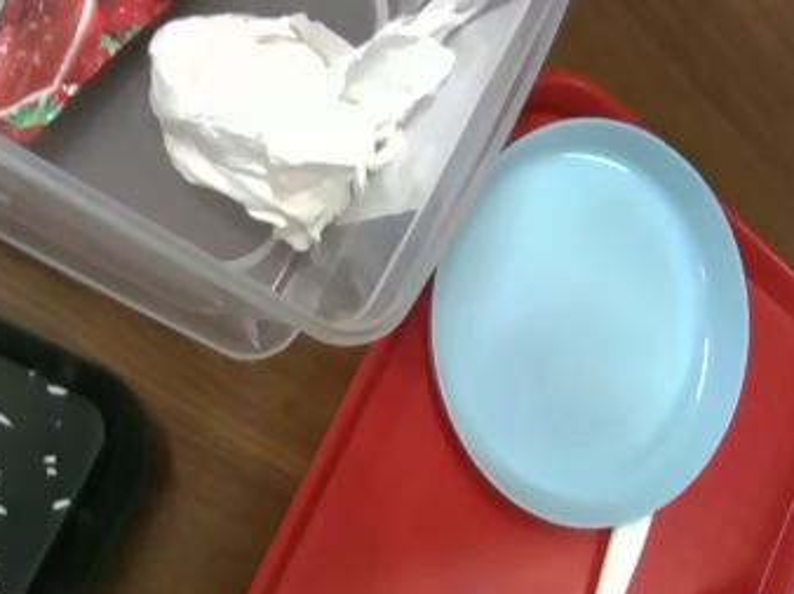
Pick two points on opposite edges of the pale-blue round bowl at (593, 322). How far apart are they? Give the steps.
Real size ~ 18.1 cm
Edge pixels: (505, 491), (685, 161)
Apparent size = sqrt((685 - 505)**2 + (491 - 161)**2) = 376 px
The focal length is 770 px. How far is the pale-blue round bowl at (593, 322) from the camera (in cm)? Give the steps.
Distance = focal length * real size / apparent size = 770 * 18.1 / 376 = 37.1 cm
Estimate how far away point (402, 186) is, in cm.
23.6
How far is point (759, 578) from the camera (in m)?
0.43
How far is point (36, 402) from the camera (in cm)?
26.0
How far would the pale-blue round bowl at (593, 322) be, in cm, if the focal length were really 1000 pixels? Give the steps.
Distance = focal length * real size / apparent size = 1000 * 18.1 / 376 = 48.1 cm
